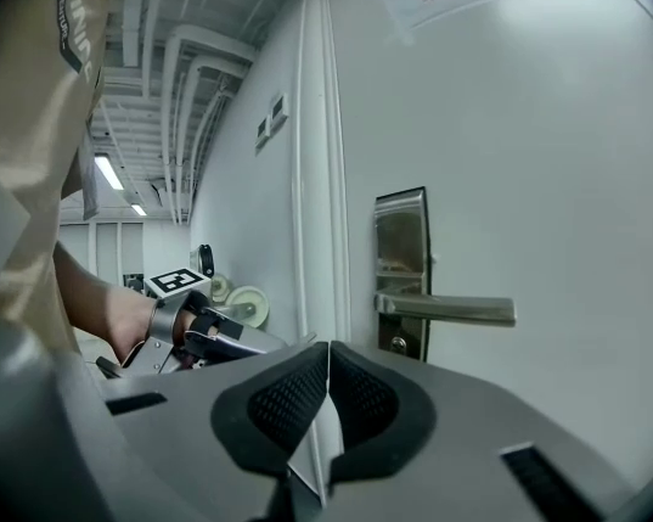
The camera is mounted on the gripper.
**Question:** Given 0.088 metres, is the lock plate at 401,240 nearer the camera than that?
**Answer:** No

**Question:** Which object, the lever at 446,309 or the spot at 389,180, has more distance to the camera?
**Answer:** spot at 389,180

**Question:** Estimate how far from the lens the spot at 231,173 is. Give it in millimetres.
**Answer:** 822

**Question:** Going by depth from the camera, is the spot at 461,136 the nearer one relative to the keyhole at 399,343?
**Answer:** Yes

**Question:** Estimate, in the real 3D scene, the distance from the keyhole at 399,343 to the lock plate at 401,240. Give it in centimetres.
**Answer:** 13.4

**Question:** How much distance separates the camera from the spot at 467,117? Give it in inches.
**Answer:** 5.4

